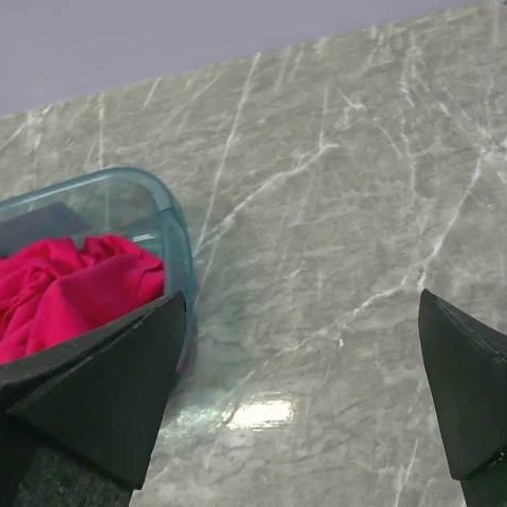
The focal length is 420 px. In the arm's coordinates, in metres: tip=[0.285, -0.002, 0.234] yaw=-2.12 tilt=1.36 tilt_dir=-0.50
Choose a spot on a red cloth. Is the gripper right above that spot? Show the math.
Red cloth: pixel (37, 298)
Going straight down, the gripper lands at: (368, 397)
Gap right in the image ≈ -0.295 m
Gap up in the image ≈ 0.084 m
Image right, in the arm's axes = (cos(yaw), sin(yaw)) = (cos(-2.12), sin(-2.12)) = (-0.522, -0.853)
Image up, in the arm's axes = (-sin(yaw), cos(yaw)) = (0.853, -0.522)
Move = gap right × image right + gap up × image up = -0.295 × (-0.522, -0.853) + 0.084 × (0.853, -0.522) = (0.226, 0.208) m
New position = tip + move = (0.285, -0.002) + (0.226, 0.208) = (0.511, 0.206) m
Distance to move = √(0.226² + 0.208²) = 0.307 m
Lined up (within 0.02 m)? 0.307 ≥ 0.02, so no
